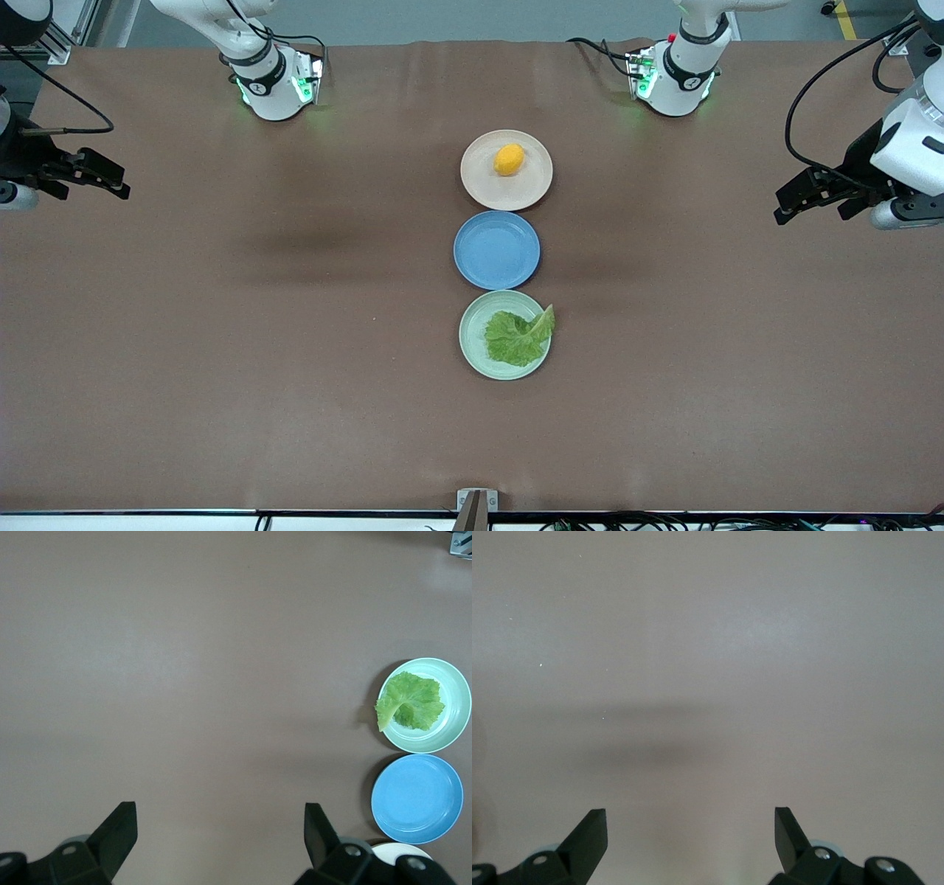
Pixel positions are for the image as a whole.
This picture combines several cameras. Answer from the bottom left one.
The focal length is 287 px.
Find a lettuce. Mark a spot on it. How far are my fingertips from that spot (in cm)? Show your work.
Where the fingertips would meet: at (220, 819), depth ≈ 16.4 cm
Lettuce: at (409, 702), depth ≈ 58.7 cm
Forward = object depth - fingertip depth = 58.7 - 16.4 = 42.3 cm
Right of the fingertips ≈ 36.5 cm
Down from the fingertips ≈ -8.0 cm
Straight-line distance = √(forward² + right² + down²) = √(42.3² + 36.5² + (-8.0)²) = 56.4 cm
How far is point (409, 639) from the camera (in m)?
0.60
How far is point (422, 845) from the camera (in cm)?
62.8
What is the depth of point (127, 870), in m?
0.62
